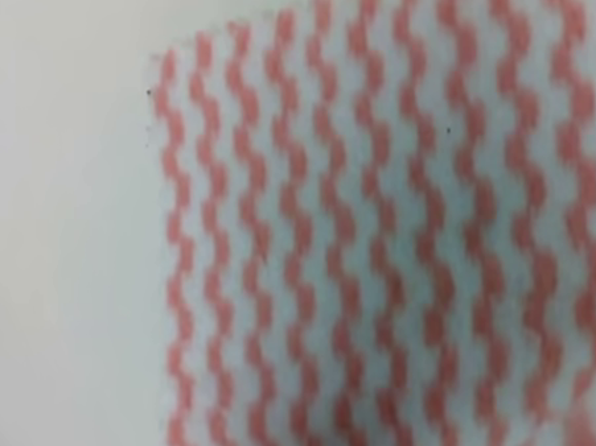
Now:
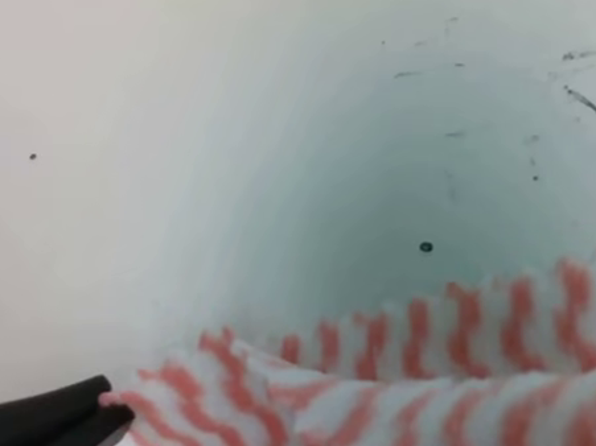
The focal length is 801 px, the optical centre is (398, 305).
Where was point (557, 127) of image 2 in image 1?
out of view
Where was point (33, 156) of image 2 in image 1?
out of view
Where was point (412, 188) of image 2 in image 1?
out of view
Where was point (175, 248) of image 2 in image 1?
out of view
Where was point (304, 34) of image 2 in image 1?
out of view
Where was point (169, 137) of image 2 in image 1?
out of view
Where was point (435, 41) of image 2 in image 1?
out of view
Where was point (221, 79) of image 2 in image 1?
out of view
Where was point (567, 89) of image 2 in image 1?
out of view
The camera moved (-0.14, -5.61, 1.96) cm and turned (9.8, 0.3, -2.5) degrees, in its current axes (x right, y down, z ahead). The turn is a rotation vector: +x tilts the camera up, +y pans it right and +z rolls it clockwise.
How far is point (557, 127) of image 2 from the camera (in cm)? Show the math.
Same point in image 1: out of view, so can't triangulate
Depth ≈ 22.4 cm
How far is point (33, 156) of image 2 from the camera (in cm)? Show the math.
Same point in image 1: out of view, so can't triangulate
Depth ≈ 30.6 cm
